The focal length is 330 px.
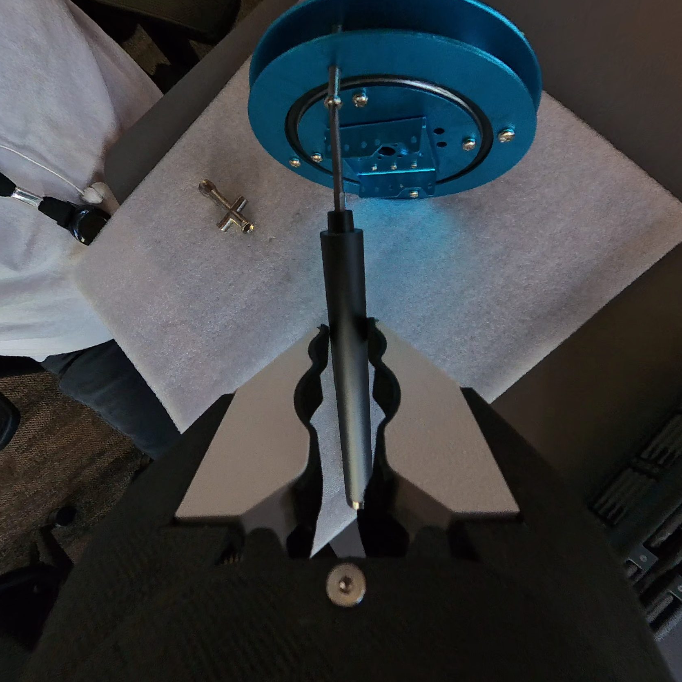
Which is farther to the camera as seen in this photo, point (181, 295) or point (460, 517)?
point (181, 295)

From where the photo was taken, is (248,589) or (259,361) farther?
(259,361)

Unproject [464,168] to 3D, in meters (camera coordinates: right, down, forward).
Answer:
(0.059, -0.081, 0.159)

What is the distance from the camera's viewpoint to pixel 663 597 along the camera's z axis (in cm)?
13.2

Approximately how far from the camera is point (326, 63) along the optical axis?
10.8 cm

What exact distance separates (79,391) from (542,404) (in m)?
0.504

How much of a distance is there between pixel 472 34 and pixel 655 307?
0.168m

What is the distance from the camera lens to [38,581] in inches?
24.78

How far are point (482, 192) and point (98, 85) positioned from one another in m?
0.302

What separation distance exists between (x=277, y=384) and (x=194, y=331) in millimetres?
161

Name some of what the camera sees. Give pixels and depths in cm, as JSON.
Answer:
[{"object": "screwdriver", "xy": [343, 286], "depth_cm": 13.3}, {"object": "screw", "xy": [333, 100], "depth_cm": 11.0}, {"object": "blue disc", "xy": [392, 103], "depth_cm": 12.2}]

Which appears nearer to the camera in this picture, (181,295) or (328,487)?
(328,487)

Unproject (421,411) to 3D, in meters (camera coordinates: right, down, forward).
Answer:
(0.022, 0.019, 0.087)

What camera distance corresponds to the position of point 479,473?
0.227 ft

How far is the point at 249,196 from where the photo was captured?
233mm

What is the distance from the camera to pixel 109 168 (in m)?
0.267

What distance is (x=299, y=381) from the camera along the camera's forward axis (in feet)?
0.325

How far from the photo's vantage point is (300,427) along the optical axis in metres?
0.082
